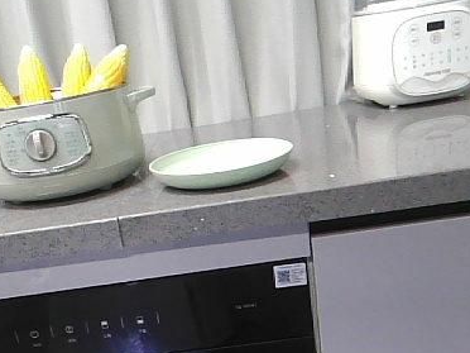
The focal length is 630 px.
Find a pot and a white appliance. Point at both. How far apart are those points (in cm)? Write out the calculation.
Pot: at (52, 148), depth ≈ 81.3 cm
White appliance: at (416, 43), depth ≈ 107.8 cm
Gap across the image ≈ 60.7 cm
Depth gap = 107.8 - 81.3 = 26.5 cm
Total distance = √(gap across the image² + depth gap²) = √(60.7² + 26.5²) = 66.2 cm
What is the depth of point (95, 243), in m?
0.765
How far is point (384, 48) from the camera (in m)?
1.104
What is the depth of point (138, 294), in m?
0.808
